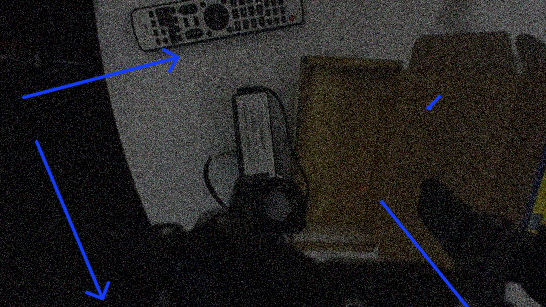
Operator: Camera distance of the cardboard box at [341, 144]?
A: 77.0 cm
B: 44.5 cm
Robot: B
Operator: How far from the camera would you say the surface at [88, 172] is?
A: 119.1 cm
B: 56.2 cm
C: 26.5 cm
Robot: A
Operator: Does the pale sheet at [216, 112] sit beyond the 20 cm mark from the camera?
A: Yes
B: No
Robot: A
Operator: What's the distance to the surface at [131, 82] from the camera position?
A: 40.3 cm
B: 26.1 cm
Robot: A
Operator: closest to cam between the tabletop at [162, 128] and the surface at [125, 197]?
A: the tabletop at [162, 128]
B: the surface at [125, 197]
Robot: A
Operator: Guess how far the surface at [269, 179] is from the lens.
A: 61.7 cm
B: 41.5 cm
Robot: B
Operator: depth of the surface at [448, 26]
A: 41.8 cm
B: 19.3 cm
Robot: A
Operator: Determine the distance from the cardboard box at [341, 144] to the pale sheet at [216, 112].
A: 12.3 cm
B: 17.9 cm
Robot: B
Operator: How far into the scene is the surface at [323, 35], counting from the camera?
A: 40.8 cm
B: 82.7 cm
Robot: A
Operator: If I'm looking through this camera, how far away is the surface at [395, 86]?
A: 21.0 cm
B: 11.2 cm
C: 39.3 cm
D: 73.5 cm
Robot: C
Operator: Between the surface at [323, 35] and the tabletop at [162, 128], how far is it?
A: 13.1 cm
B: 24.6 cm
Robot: B
